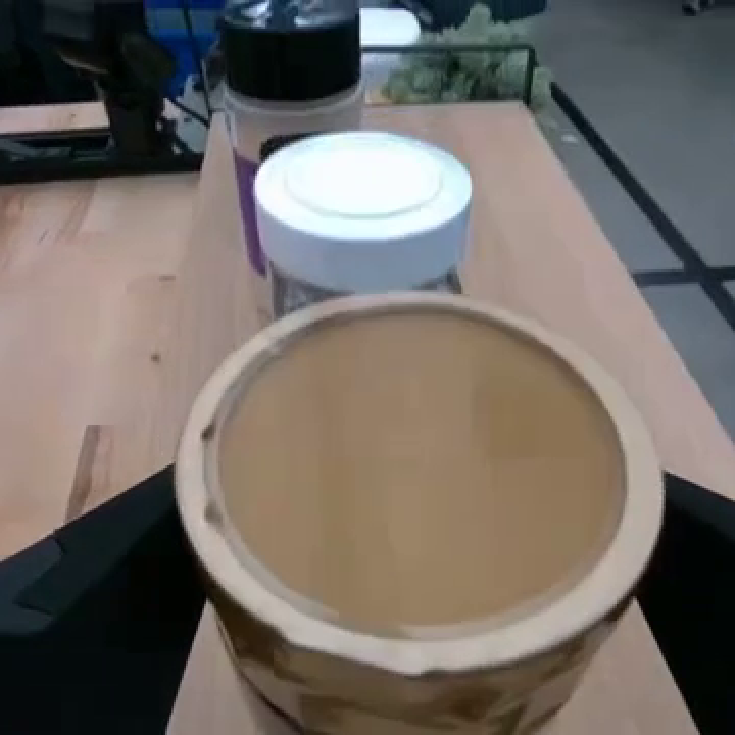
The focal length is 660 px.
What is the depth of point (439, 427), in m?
0.095
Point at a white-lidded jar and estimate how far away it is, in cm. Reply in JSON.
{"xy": [362, 192], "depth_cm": 13.2}
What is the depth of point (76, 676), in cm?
6.2
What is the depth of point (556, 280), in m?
0.289
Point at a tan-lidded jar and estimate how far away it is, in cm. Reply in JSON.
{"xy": [421, 482], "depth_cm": 9.2}
